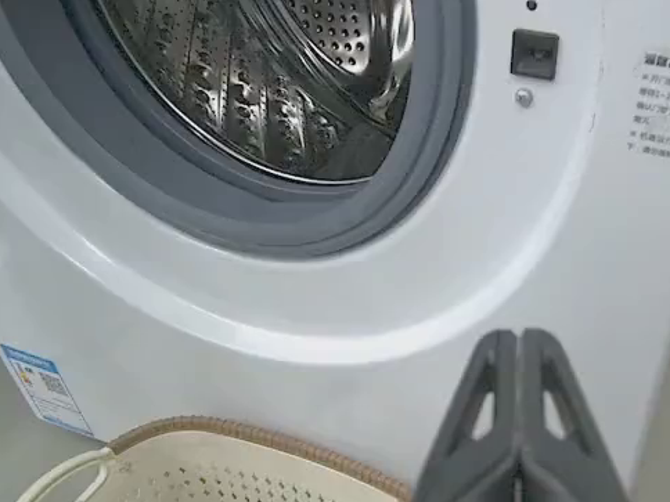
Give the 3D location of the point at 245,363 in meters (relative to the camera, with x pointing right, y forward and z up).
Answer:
(-0.066, 0.542, -0.086)

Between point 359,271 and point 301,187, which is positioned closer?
point 359,271

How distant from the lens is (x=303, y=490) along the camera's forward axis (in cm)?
57.0

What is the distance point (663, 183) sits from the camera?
0.29 meters

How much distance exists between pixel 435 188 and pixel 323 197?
13.8 cm

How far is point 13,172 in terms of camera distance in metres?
0.58

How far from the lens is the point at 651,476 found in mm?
635

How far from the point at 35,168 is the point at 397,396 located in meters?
0.32

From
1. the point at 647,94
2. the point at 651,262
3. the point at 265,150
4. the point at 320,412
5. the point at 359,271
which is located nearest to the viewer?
the point at 647,94

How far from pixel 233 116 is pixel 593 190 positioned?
1.170 ft

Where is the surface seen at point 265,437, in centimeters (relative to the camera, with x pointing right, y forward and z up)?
(-5.5, 56.8, -15.2)

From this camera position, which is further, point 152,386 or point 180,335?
point 152,386

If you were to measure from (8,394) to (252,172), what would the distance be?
1.576 feet

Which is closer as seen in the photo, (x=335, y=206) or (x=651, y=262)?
(x=651, y=262)

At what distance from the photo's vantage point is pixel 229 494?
616 mm

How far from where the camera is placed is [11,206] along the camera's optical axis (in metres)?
0.58

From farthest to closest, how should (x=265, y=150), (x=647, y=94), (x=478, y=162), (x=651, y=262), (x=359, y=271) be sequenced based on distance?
1. (x=265, y=150)
2. (x=359, y=271)
3. (x=478, y=162)
4. (x=651, y=262)
5. (x=647, y=94)

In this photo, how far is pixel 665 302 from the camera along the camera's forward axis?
0.33 meters

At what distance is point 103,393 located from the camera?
683 millimetres

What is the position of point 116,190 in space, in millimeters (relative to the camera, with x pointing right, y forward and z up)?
(-151, 538, 42)

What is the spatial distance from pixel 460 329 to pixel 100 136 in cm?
28.9

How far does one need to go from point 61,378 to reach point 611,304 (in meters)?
0.54

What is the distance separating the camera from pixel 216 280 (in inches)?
21.04
